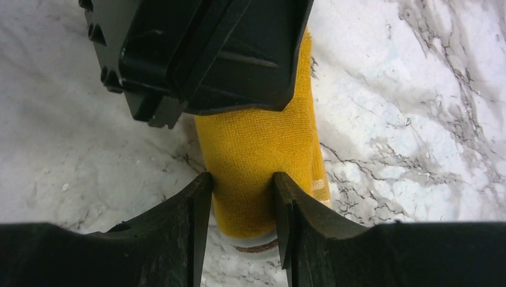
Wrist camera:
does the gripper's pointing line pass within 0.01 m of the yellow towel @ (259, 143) no
